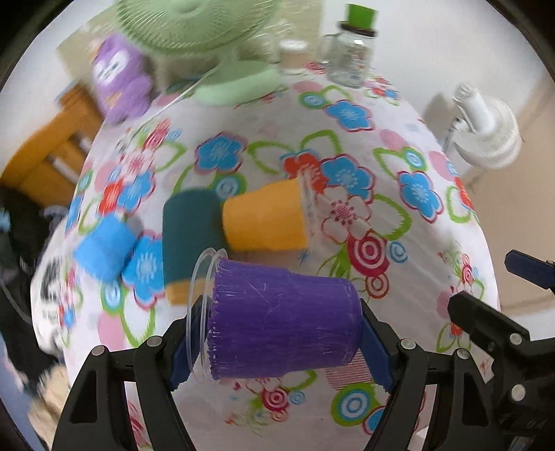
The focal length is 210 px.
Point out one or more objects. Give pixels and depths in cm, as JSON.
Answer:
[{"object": "light blue cup", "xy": [104, 246], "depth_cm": 17.6}, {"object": "orange cup", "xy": [267, 219], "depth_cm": 17.4}, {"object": "purple cup", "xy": [281, 319], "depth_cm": 8.5}, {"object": "dark teal cup", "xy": [191, 232], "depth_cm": 17.7}]

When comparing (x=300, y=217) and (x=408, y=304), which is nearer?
(x=300, y=217)

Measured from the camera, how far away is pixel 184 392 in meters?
0.174

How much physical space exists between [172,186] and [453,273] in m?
0.396

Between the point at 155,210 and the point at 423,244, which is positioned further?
the point at 155,210

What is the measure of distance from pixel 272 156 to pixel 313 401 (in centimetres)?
29.5

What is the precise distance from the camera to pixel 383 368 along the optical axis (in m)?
0.065

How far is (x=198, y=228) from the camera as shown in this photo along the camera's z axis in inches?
7.08

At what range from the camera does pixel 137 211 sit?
9.65 inches

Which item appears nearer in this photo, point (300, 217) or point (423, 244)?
point (300, 217)

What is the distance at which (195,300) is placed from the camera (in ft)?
0.296

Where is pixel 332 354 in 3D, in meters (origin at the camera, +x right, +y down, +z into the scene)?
(0.025, 0.054, 0.089)

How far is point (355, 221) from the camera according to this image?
23.4 cm

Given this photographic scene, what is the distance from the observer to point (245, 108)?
0.306 meters

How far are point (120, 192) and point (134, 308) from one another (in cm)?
18.1

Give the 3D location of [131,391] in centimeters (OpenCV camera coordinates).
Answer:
(-18.5, 18.7, 16.7)

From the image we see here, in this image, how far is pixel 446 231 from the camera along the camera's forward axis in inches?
9.08

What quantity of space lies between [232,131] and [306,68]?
0.895 ft
